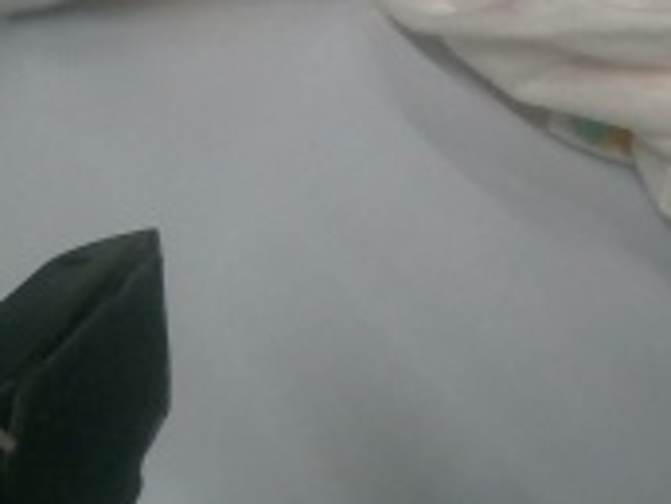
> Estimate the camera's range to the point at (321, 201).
194 millimeters
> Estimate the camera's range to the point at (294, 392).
171 millimeters
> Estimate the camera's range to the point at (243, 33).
227 millimeters
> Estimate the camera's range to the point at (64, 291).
82 millimeters
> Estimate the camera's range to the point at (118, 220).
202 millimeters
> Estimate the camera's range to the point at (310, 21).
224 millimeters
